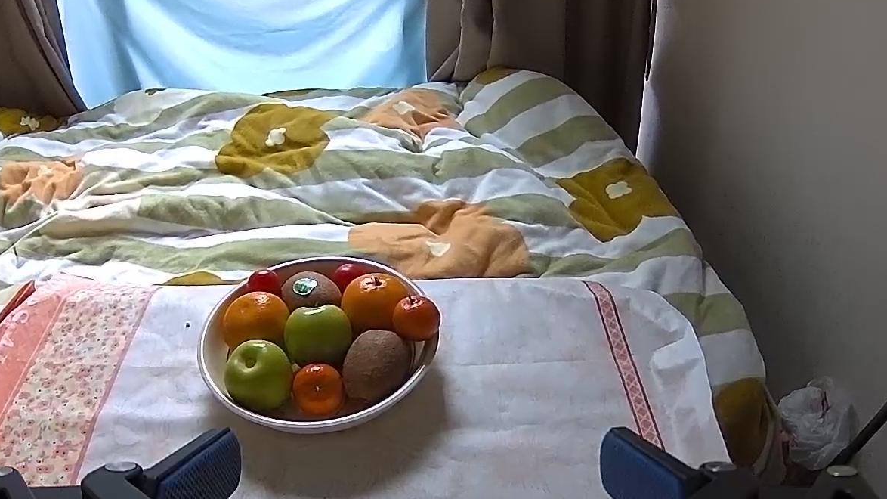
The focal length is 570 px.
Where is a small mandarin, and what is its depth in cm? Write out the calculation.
Pixel: (415, 318)
Opposite edges: (391, 318), (439, 318)
Size in the image = 439 − 391 = 48 px
Real size ≈ 3.8 cm
Distance = focal length × real size ÷ size in the image = 570 × 3.8 ÷ 48 = 45.1 cm
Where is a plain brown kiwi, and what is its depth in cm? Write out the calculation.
Pixel: (378, 365)
Opposite edges: (346, 394), (401, 339)
Size in the image = √((401 − 346)² + (394 − 339)²) = 78 px
Real size ≈ 5.9 cm
Distance = focal length × real size ÷ size in the image = 570 × 5.9 ÷ 78 = 43.1 cm
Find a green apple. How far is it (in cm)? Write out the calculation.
Pixel: (317, 333)
Opposite edges: (283, 336), (352, 334)
Size in the image = √((352 − 283)² + (336 − 334)²) = 69 px
Real size ≈ 5.5 cm
Distance = focal length × real size ÷ size in the image = 570 × 5.5 ÷ 69 = 45.4 cm
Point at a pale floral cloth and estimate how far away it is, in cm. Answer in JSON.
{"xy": [483, 454], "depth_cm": 40.8}
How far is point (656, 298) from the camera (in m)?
0.54
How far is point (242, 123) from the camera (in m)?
1.18
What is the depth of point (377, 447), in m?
0.41
